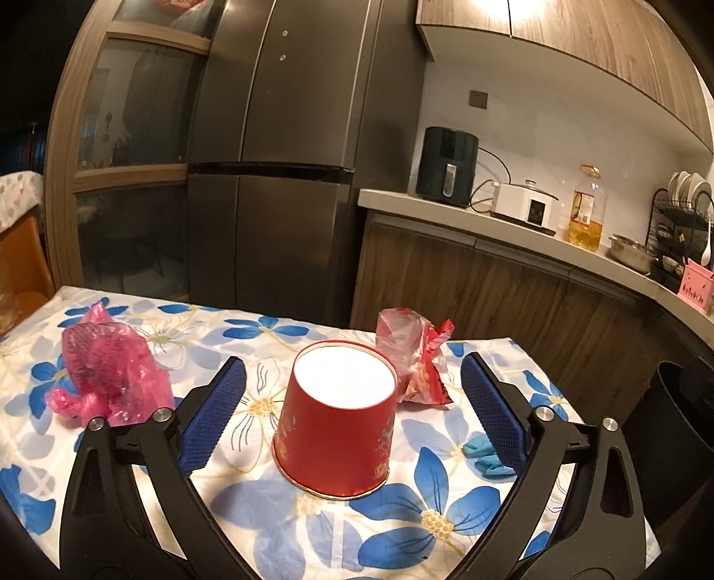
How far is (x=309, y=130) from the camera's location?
61.2cm

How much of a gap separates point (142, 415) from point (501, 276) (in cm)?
75.3

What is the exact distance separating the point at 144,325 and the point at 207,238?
73.9 centimetres

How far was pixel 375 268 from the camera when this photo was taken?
794 millimetres

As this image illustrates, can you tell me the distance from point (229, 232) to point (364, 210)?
44.6 centimetres

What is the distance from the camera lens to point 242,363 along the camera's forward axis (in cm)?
10.5

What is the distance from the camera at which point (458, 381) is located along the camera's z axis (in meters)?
0.275

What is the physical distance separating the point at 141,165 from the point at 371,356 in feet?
3.719

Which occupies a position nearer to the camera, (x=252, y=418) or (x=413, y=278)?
(x=252, y=418)

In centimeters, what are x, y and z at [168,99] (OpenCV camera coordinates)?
(-75.0, -74.6, 70.8)

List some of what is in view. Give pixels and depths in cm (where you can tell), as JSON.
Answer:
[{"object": "flowered tablecloth", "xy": [253, 509]}, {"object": "pink plastic bag", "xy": [105, 373]}, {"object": "red paper cup", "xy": [337, 422], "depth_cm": 10.5}, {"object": "dark fridge", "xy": [290, 155], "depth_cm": 65.2}]

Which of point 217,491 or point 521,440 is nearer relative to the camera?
point 521,440

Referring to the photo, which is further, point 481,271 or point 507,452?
point 481,271

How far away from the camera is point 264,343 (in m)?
0.263

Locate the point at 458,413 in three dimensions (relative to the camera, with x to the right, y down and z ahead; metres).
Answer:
(0.096, 0.120, 0.218)

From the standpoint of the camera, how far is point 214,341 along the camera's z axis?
24.6 centimetres

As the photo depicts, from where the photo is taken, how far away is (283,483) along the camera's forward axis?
0.422ft

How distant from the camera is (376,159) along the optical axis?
77.1 cm
